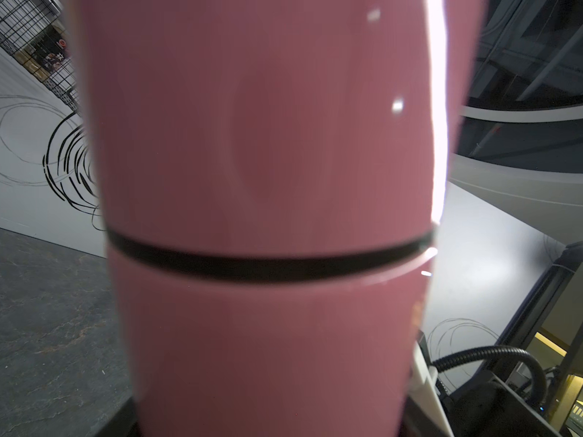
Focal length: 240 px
(1) depth of the surface at (91,347)
A rough figure will do.
Solution: 43cm
(2) please estimate depth for the surface at (539,258)
A rough figure will do.
Solution: 79cm
(3) Which of the surface at (518,279) and the surface at (82,142) is at the greater distance from the camera?
Solution: the surface at (518,279)
